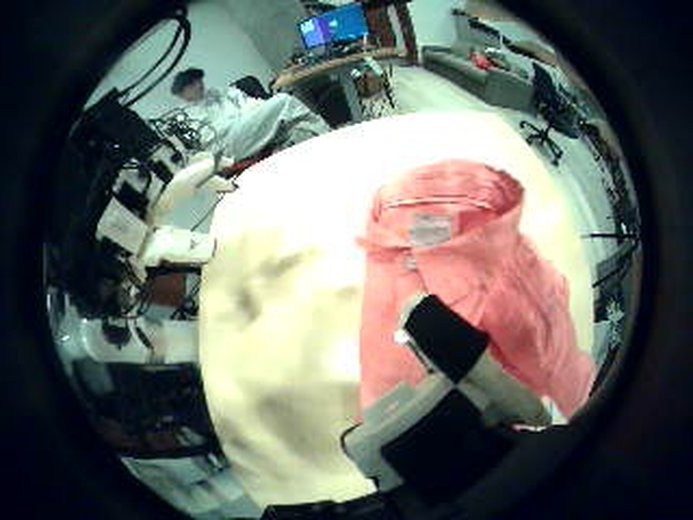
**Question:** checking depth order, the surface at x=438, y=213 or the surface at x=401, y=154 nearer the camera?
**Answer:** The surface at x=438, y=213.

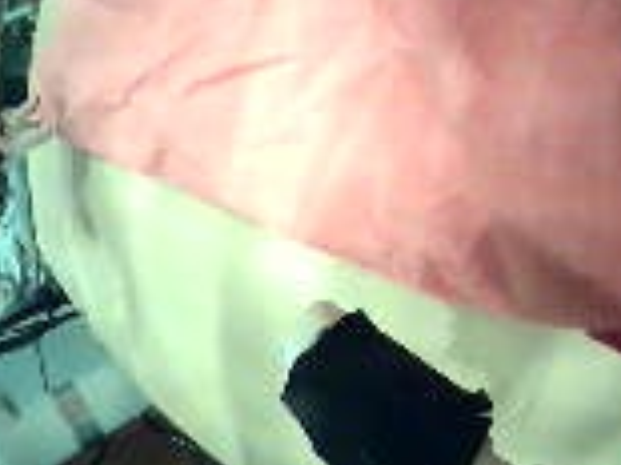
**Question:** checking depth order, the surface at x=406, y=306 or the surface at x=174, y=302 nearer the camera?
**Answer:** The surface at x=406, y=306.

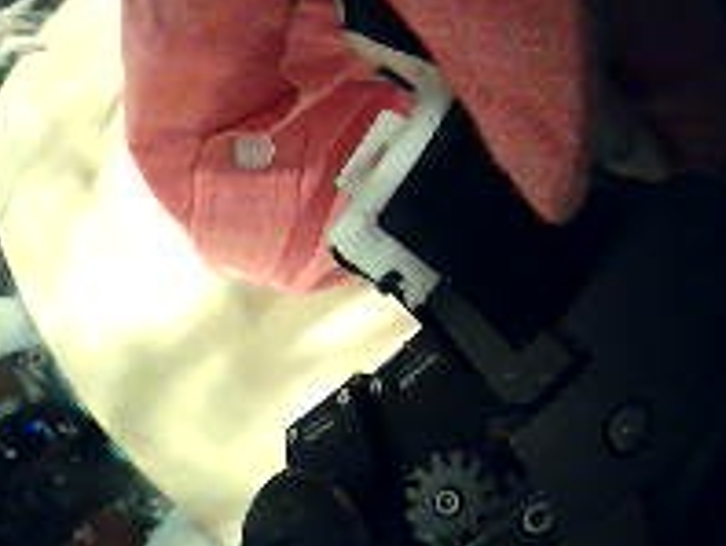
**Question:** checking depth order, the surface at x=89, y=170 or the surface at x=159, y=459 nearer the camera?
**Answer:** The surface at x=89, y=170.

